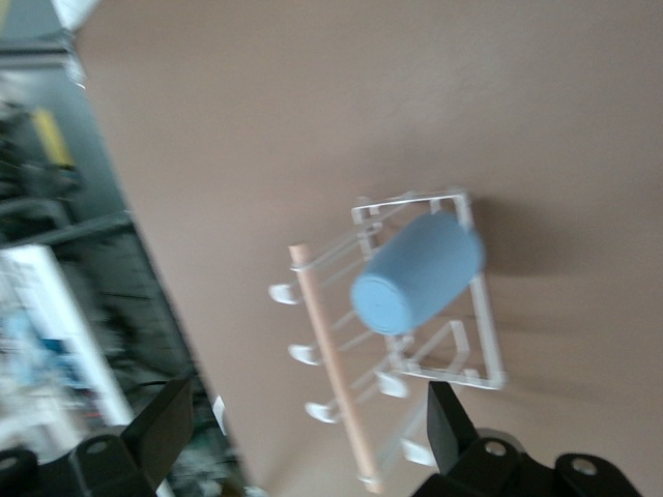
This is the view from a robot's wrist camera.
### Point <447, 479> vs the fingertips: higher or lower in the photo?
In the photo, point <447, 479> appears lower than the fingertips.

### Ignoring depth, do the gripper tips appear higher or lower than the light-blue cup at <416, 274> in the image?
The gripper tips are lower in the image.

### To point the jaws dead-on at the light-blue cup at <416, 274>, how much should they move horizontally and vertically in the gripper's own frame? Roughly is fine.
68 millimetres right and 36 millimetres up to line up with the light-blue cup at <416, 274>.

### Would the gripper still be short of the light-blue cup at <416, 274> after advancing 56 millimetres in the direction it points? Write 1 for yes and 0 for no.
1

